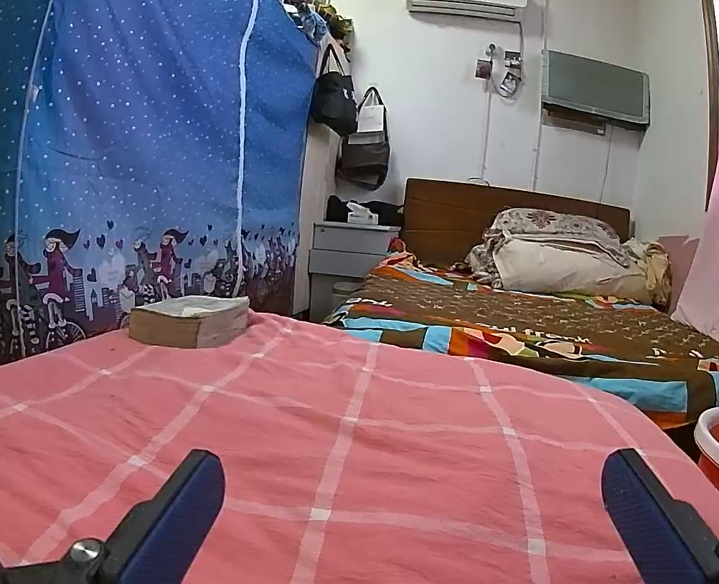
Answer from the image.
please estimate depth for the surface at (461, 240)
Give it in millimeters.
2520 mm.

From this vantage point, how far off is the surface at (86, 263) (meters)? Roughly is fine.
0.75 m.

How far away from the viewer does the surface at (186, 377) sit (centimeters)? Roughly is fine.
32 cm.

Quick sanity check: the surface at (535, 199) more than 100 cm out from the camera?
Yes.

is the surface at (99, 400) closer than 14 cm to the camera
No.

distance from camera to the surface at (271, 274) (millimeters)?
1663 mm.

